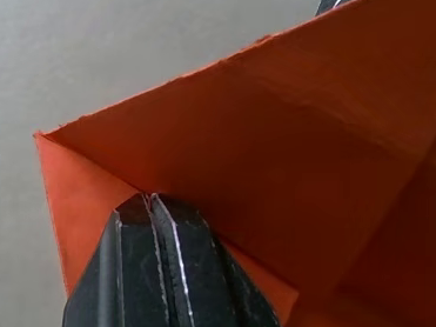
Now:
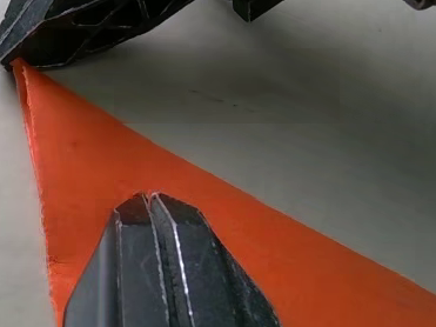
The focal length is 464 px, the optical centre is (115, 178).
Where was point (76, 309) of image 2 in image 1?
on the gripper
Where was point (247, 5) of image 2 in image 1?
moved
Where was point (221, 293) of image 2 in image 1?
on the gripper
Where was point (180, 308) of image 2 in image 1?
on the gripper
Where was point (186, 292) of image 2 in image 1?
on the gripper
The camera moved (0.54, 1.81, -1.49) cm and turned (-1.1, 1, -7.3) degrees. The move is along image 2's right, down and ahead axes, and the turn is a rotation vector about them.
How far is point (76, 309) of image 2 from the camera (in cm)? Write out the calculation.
Match in image 1: it moves with the camera, so can't triangulate
Depth: about 6.7 cm
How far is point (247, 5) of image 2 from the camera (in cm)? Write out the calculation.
Match in image 1: it moved, so can't triangulate
Depth: about 13.6 cm
